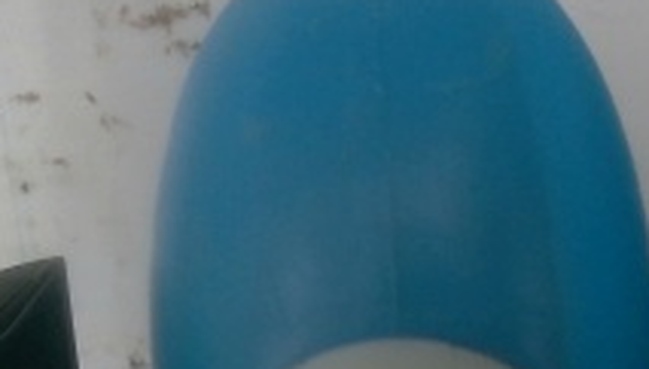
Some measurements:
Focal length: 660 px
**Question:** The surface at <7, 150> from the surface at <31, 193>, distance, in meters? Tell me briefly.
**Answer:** The estimated distance from the surface at <31, 193> to the surface at <7, 150> is 0.017 m.

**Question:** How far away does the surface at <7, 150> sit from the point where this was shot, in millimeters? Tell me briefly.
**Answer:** From the lens, the surface at <7, 150> is about 233 mm away.

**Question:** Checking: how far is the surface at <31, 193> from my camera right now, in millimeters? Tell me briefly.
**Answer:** The surface at <31, 193> has a depth from the camera of 235 mm.

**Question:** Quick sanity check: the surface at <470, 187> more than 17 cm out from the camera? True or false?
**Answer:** False.

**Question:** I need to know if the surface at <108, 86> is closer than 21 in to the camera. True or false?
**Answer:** True.

